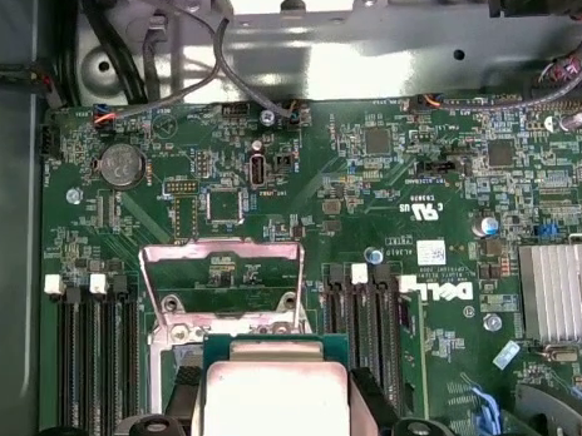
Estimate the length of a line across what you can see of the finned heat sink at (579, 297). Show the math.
True span ≈ 4.2 cm
Endpoints: (577, 244), (581, 340)
Apparent span = √((581 − 577)² + (340 − 244)²) = 96 px
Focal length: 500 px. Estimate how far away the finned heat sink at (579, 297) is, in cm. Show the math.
Depth = focal length × true span / apparent span = 500 × 4.2 / 96 = 21.9 cm
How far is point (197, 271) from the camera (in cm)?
23.4
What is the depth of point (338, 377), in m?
0.14
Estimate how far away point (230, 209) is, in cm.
23.7
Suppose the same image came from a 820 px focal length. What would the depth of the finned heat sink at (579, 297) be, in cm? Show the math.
Depth = focal length × true span / apparent span = 820 × 4.2 / 96 = 35.9 cm
